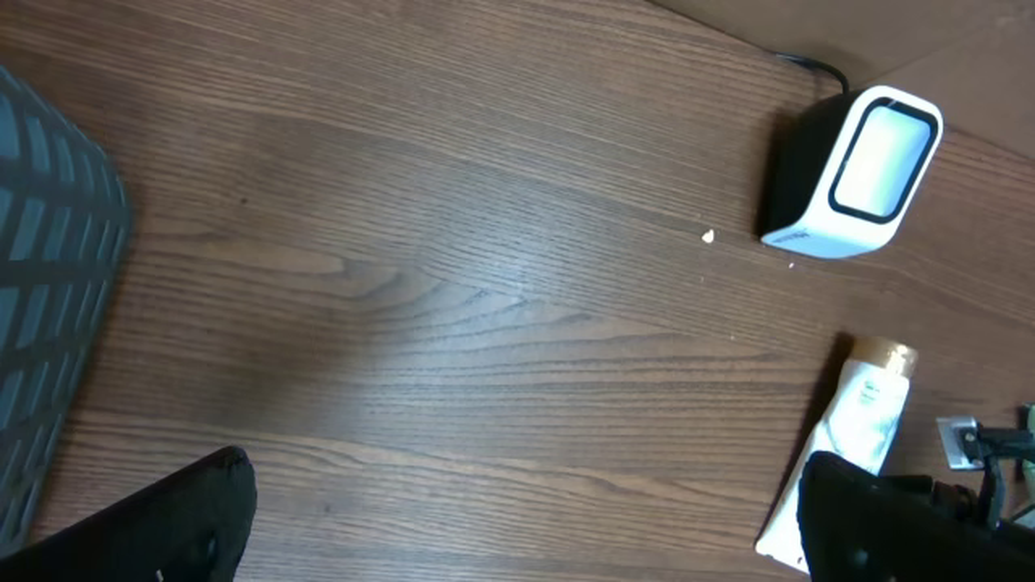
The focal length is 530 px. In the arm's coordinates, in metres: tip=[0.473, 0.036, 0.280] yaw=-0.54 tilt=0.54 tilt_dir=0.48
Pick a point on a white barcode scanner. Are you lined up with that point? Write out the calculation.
White barcode scanner: pixel (857, 154)
Spot straight below the gripper: (395, 340)
Gap right in the picture: about 0.324 m
Gap up in the picture: about 0.139 m
Picture right, in the arm's axes = (cos(yaw), sin(yaw)) = (cos(-0.54), sin(-0.54)) = (0.858, -0.514)
Picture up, in the arm's axes = (-sin(yaw), cos(yaw)) = (0.514, 0.858)
Move = gap right * picture right + gap up * picture up = 0.324 * (0.858, -0.514) + 0.139 * (0.514, 0.858) = (0.349, -0.047) m
Target = tip + move = (0.473, 0.036) + (0.349, -0.047) = (0.822, -0.011) m
Length of the move = sqrt(0.349^2 + (-0.047)^2) = 0.352 m
Lined up (within 0.02 m)? 0.352 >= 0.02, so no
